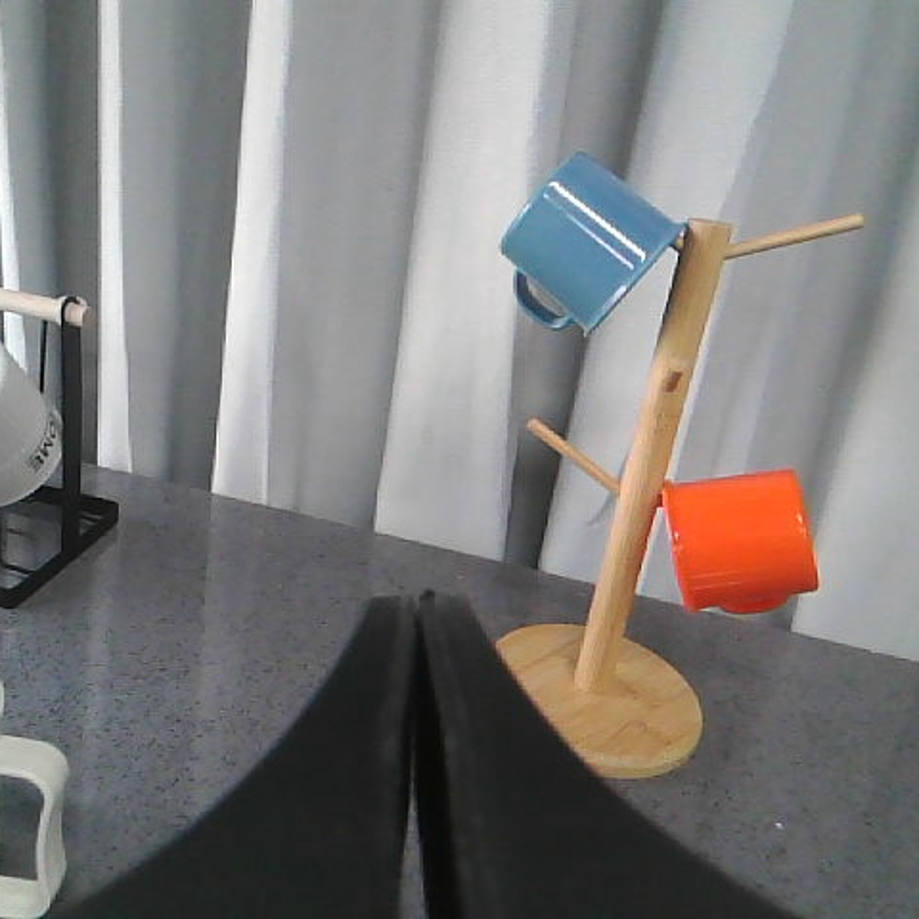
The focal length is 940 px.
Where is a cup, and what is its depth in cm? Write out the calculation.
Location: (739, 527)
Endpoints: (673, 553), (810, 532)
Span in pixels = √((810 - 673)² + (553 - 532)²) = 139 px
True span ≈ 6.9 cm
Depth = focal length · true span / span in pixels = 940 · 6.9 / 139 = 46.7 cm
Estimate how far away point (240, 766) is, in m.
0.48
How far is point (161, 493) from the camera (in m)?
0.74
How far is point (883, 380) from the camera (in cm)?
61.1
